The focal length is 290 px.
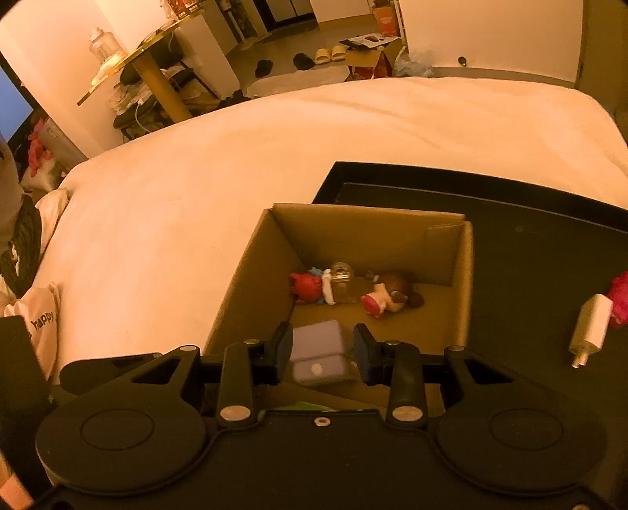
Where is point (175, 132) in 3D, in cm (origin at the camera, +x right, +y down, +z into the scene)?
(-38.3, -32.8, 64.5)

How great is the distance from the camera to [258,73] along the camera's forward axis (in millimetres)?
1742

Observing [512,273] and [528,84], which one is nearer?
[512,273]

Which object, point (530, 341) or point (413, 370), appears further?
point (530, 341)

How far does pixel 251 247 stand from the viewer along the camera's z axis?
0.720 ft

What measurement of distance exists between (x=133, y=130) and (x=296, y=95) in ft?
4.323

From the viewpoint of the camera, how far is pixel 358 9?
177.8 centimetres

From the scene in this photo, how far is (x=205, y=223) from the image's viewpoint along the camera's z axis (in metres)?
0.411

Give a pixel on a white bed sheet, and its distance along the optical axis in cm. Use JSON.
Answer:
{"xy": [275, 157], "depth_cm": 44.0}

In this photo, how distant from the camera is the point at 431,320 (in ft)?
0.786

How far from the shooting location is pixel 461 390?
0.063 m

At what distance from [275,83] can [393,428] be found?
1917 millimetres

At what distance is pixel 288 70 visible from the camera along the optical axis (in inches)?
65.09

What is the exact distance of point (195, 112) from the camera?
1454mm

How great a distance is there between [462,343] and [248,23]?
343.7 centimetres

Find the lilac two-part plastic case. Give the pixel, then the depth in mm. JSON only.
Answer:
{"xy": [318, 353], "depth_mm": 214}

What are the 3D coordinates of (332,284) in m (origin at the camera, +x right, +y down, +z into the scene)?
(0.008, 0.022, 0.261)

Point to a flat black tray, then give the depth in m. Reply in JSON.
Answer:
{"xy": [530, 255], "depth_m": 0.246}

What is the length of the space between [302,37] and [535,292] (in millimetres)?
2672

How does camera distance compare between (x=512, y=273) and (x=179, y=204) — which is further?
(x=179, y=204)

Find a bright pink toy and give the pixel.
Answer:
(620, 298)
